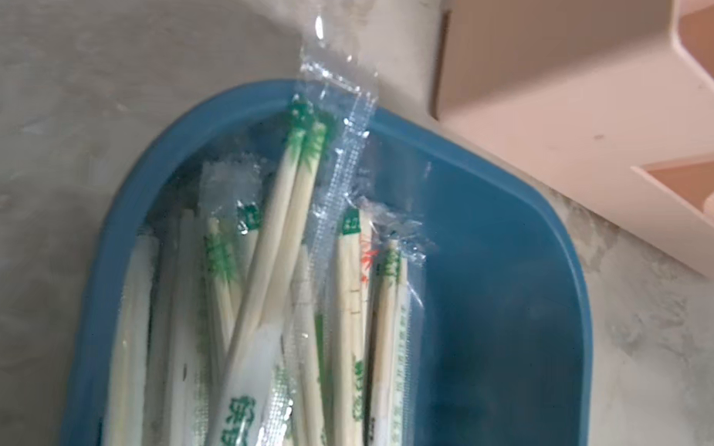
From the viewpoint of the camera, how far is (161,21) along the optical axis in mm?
163

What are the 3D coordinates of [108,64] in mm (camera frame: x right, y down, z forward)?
(-73, -43, 150)

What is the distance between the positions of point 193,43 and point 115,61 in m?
0.027

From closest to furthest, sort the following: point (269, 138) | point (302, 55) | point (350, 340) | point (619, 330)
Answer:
point (269, 138) → point (350, 340) → point (302, 55) → point (619, 330)

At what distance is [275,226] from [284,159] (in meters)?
0.015

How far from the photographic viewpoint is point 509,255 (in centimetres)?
18.2

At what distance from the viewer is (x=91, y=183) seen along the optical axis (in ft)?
0.469

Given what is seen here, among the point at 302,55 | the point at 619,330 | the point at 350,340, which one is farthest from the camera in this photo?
the point at 619,330

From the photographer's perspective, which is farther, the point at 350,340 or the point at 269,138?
the point at 350,340

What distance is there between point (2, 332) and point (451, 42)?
0.648 feet

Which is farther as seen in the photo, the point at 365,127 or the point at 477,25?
the point at 477,25

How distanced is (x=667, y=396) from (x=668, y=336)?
0.037 m

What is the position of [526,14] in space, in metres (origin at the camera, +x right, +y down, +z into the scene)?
(0.060, -0.069, 0.207)

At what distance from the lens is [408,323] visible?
182 millimetres

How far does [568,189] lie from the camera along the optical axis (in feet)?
0.921

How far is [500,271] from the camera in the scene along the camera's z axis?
18.7 centimetres

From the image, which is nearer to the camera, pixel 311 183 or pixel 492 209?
pixel 311 183

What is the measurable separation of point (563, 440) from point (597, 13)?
0.421 feet

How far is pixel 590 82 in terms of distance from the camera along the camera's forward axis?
18.9 cm

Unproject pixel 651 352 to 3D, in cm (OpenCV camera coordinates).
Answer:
(18.5, 7.9, 34.6)

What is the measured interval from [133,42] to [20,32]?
0.100 ft

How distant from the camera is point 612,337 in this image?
0.313 metres

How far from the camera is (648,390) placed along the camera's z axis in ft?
1.115
